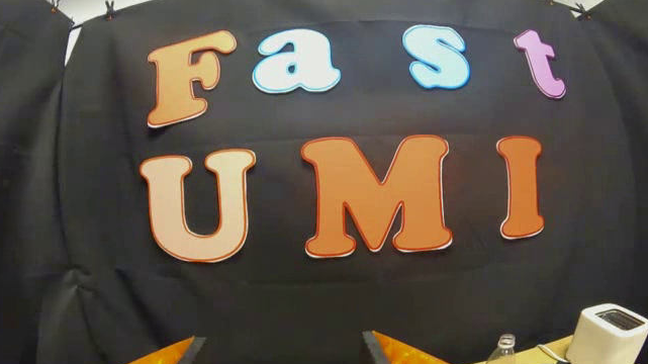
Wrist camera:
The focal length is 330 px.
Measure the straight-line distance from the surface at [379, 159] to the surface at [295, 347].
about 53.4 centimetres
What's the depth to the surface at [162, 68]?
about 75.1 centimetres
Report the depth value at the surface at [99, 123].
about 73.6 centimetres
